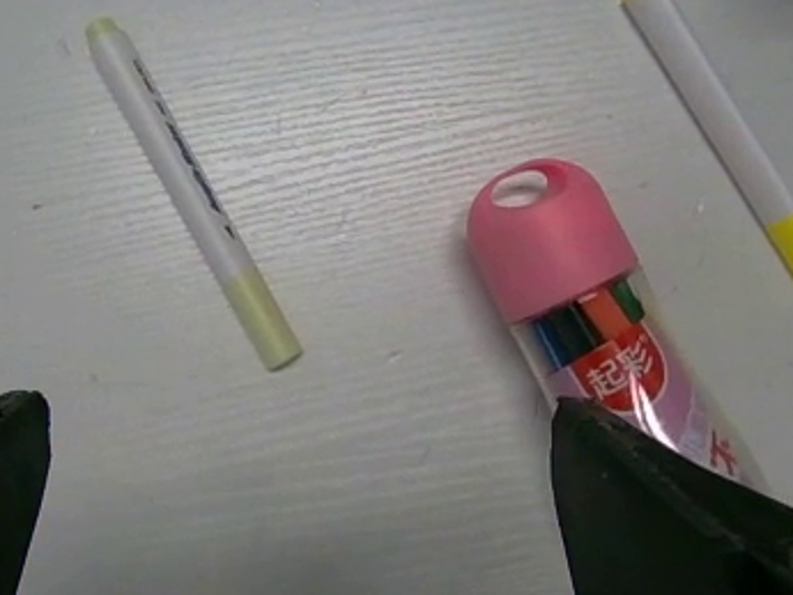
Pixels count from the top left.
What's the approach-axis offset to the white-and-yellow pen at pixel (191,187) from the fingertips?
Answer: 12.9 centimetres
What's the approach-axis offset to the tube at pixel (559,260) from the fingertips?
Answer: 9.0 centimetres
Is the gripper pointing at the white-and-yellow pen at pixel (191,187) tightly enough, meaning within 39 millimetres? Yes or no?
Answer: No
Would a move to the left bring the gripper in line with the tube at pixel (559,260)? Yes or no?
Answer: No
